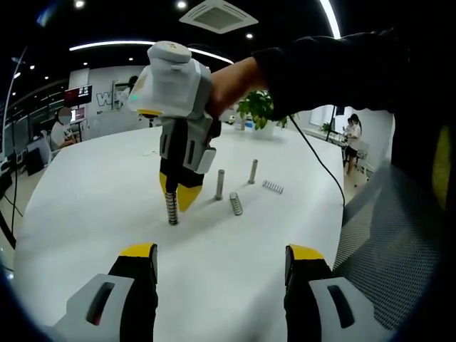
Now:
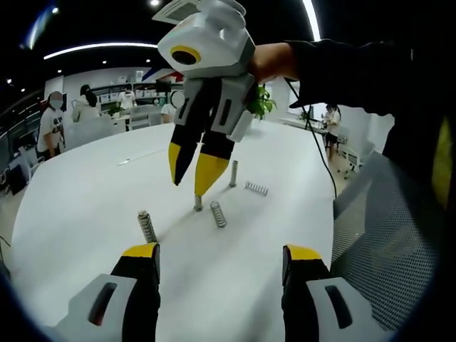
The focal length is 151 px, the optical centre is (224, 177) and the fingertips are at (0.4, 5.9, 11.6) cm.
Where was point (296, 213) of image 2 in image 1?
[306, 213]
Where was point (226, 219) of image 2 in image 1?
[242, 209]
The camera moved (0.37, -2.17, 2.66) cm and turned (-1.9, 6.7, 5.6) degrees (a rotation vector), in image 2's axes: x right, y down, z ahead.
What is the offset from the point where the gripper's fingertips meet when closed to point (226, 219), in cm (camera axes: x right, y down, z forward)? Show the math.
Same point in image 1: (242, 209)
Lens distortion: too large to triangulate
Estimated depth ≈ 24.1 cm
Right of the camera ≈ 0.3 cm
Down from the camera ≈ 7.0 cm
Offset = (right, down, depth) - fingertips = (0.3, 7.0, 24.1) - (0.4, 5.9, 11.6) = (-0.1, 1.1, 12.5) cm
If I closed now, would that point be between the fingertips? no
